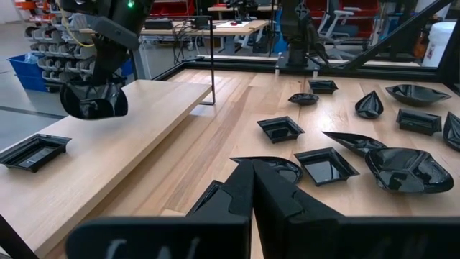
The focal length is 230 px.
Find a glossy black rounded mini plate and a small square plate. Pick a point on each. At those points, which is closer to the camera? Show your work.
Glossy black rounded mini plate: at (407, 172), depth: about 27.6 cm
Small square plate: at (323, 86), depth: about 56.5 cm
Depths: 27.6 < 56.5
Closer: glossy black rounded mini plate
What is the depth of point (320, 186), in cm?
30.0
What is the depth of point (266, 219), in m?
0.08
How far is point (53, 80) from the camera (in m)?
2.86
